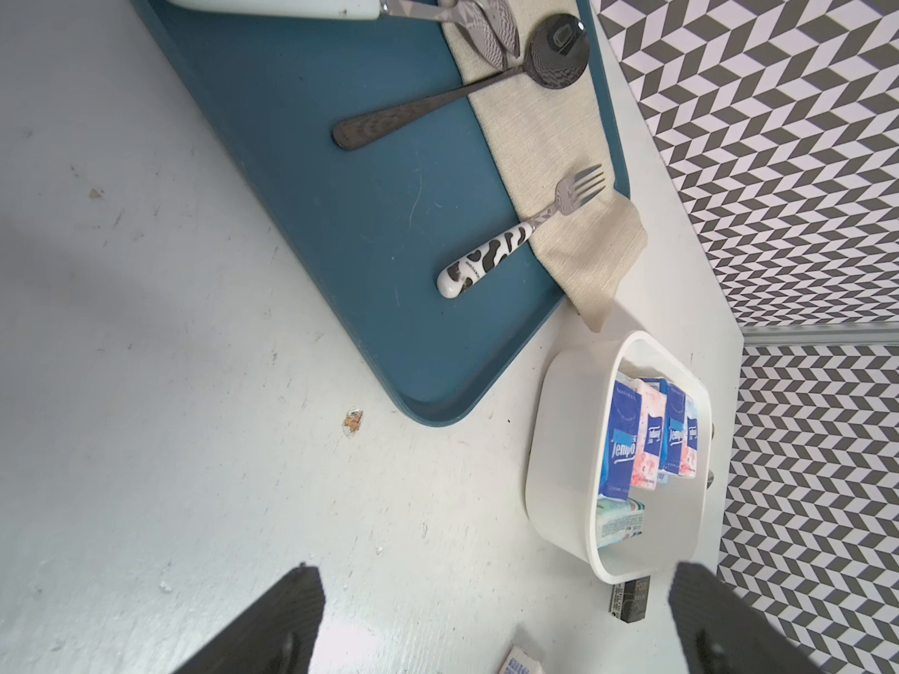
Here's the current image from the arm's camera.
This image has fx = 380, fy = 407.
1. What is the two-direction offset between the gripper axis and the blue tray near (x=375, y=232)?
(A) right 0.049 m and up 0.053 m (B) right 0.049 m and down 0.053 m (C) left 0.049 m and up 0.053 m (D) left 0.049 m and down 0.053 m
C
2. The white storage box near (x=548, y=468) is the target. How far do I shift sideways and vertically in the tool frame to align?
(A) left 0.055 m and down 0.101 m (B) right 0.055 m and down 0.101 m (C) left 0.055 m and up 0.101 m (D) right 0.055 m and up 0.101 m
B
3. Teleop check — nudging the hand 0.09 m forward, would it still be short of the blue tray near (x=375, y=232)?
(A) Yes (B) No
A
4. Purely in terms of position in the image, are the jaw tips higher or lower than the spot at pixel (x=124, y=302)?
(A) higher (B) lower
B
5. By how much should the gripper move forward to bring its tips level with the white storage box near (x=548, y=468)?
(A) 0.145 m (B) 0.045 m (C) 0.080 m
A
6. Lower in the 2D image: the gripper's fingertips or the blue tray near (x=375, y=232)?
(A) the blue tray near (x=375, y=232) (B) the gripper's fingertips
B
